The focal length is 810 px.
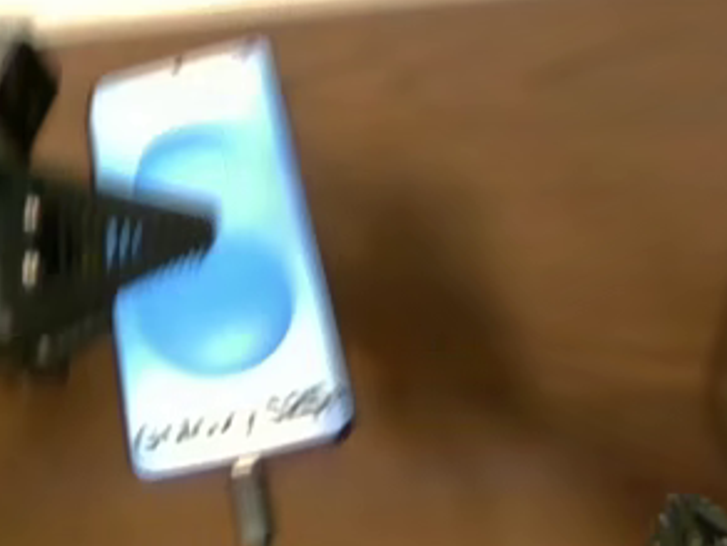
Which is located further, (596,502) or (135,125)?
(596,502)

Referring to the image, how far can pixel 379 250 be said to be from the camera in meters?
0.538

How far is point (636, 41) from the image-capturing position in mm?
610

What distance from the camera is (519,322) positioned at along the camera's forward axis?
488 millimetres

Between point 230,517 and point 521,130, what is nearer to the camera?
point 230,517

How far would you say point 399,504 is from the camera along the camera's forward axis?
431mm

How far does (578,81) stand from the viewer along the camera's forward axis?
597mm

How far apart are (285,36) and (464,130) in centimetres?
20.0

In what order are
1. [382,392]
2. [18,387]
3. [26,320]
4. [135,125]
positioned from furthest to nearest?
1. [18,387]
2. [382,392]
3. [135,125]
4. [26,320]

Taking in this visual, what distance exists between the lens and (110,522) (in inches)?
17.61

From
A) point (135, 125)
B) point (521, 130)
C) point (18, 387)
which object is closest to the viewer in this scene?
point (135, 125)

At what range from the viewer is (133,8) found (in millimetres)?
715

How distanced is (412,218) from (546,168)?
0.091m

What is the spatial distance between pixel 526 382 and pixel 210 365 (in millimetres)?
244

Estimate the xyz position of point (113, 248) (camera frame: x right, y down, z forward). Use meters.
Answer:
(-0.088, -0.009, 0.275)

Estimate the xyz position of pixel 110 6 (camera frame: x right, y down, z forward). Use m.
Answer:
(-0.230, -0.244, 0.716)

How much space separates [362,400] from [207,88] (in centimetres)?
22.2

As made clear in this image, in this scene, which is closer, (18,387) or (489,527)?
(489,527)

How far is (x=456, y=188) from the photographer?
1.834ft

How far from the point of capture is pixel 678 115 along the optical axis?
22.15 inches

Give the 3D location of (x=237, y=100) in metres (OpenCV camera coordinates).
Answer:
(-0.049, -0.067, 0.312)

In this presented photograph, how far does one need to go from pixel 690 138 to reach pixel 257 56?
1.088ft

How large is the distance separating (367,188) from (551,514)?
0.253 m
